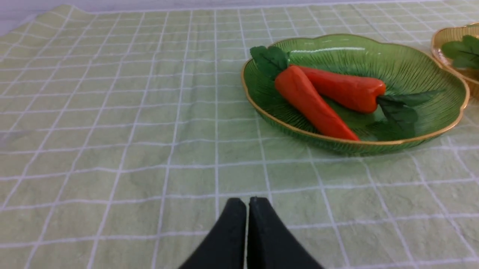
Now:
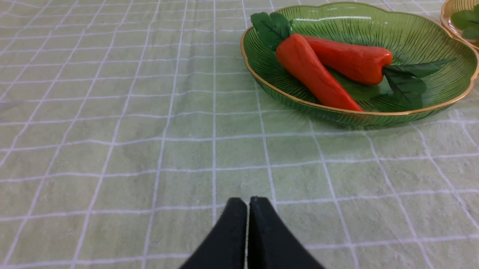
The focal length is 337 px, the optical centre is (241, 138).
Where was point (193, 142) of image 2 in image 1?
[197, 169]
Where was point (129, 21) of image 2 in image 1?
[134, 52]
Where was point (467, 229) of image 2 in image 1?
[461, 253]
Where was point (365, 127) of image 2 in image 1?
[361, 154]
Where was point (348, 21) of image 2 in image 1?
[343, 52]
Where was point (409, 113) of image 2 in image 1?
[402, 141]
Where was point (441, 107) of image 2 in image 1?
[432, 136]
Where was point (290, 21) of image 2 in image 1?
[288, 53]
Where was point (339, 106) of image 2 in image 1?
[335, 135]
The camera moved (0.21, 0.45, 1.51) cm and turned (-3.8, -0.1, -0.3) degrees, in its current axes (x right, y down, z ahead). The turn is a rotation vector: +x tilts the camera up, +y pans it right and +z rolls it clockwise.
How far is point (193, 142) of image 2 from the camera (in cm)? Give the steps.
In image 1: (197, 169)
Lens distortion: small
With the camera's turn undone = (197, 169) rotated by (3.8, 0.1, 0.3) degrees = (198, 146)
Disparity in x = 198 − 193 = 5 px, too small to triangulate
Depth by eye ≈ 32.2 cm
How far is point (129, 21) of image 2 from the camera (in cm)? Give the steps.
In image 1: (134, 52)
Lens distortion: small
With the camera's turn undone = (134, 52) rotated by (3.8, 0.1, 0.3) degrees = (133, 27)
Disparity in y = 27 − 21 = 6 px, too small to triangulate
Depth by eye ≈ 52.5 cm
